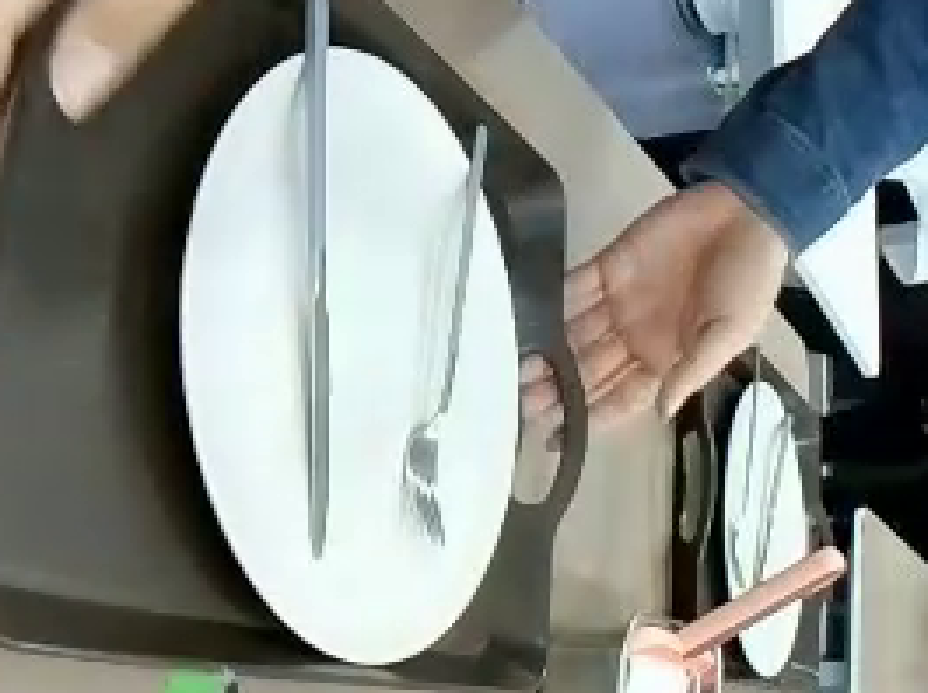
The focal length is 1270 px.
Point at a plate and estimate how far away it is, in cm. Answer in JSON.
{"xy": [386, 589], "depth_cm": 52.4}
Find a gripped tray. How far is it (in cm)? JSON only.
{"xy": [82, 544], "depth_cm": 38.8}
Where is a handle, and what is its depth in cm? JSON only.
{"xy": [821, 568], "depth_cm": 74.5}
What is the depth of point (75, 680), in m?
0.381
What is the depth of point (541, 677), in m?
0.678
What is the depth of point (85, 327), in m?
0.399
